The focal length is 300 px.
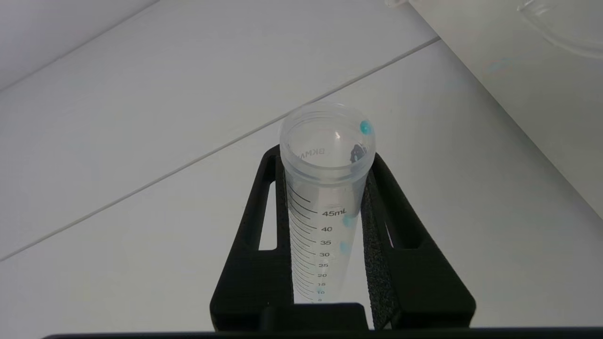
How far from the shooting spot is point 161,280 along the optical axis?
1.274 ft

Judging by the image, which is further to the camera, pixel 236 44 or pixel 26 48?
pixel 26 48

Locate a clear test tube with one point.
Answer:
(320,226)

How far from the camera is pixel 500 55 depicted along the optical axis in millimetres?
308

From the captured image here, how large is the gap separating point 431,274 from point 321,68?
404 mm

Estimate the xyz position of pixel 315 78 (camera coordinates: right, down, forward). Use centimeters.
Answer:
(2.5, -12.6, 43.4)

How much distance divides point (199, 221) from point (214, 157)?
9.3cm

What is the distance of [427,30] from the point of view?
16.20 inches

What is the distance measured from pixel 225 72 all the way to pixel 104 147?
238mm

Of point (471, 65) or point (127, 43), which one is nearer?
point (471, 65)

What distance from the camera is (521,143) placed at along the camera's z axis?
1.051 ft

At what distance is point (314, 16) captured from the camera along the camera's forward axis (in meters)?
0.477

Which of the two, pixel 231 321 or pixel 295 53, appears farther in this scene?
pixel 295 53

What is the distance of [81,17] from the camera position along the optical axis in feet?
1.898

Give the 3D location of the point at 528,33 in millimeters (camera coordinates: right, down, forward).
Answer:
(201, -117, 263)

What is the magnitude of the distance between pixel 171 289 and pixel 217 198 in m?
0.126

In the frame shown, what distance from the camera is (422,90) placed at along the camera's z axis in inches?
14.91

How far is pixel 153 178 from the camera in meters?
0.451
